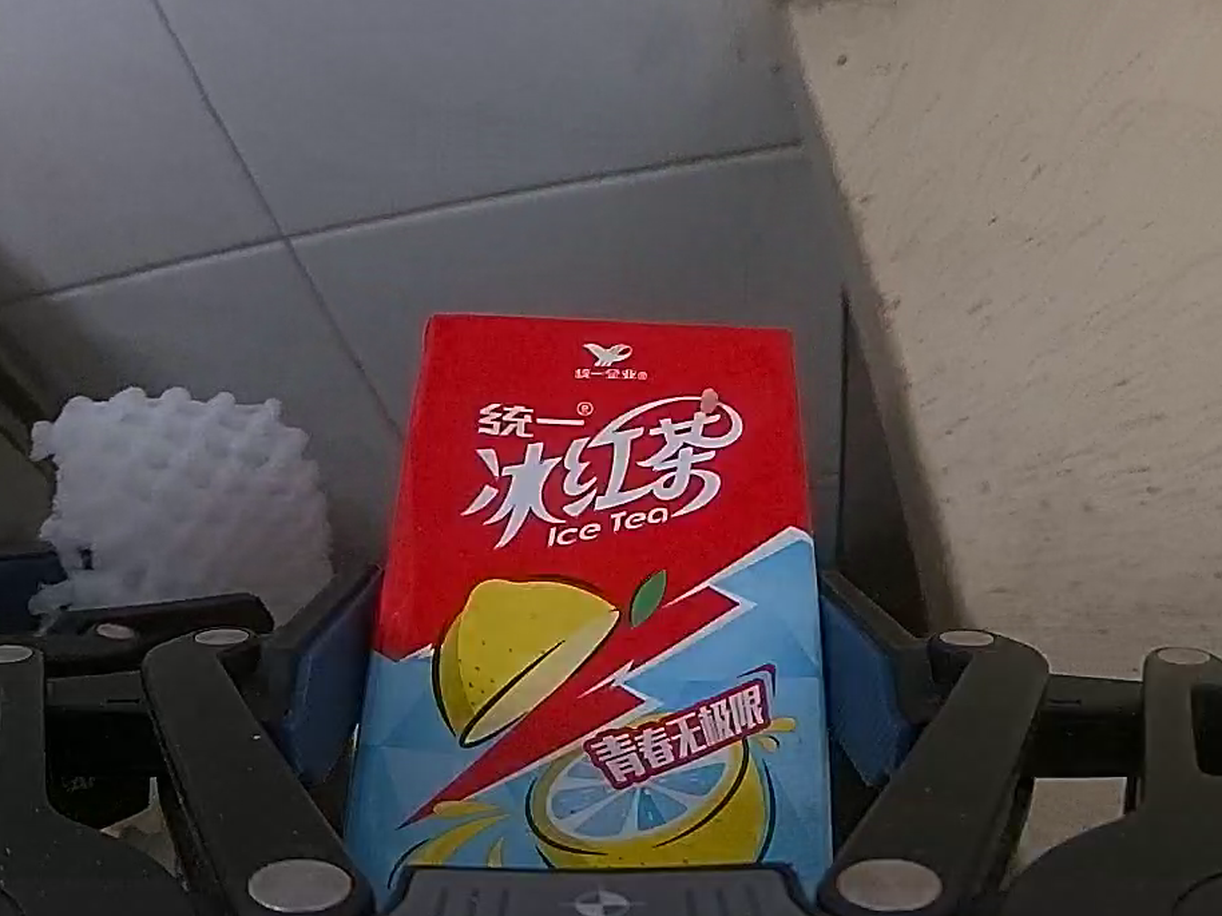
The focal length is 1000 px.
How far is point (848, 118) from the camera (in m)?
0.26
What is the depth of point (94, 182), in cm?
34.7
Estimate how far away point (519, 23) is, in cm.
31.4
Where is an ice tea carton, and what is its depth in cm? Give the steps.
Pixel: (591, 683)
Edges: (380, 606), (815, 600)
Apparent size = sqrt((815 - 380)^2 + (606 - 600)^2) = 435 px
True size: about 5.3 cm
Distance from the camera = focal length * true size / apparent size = 1000 * 5.3 / 435 = 12.2 cm
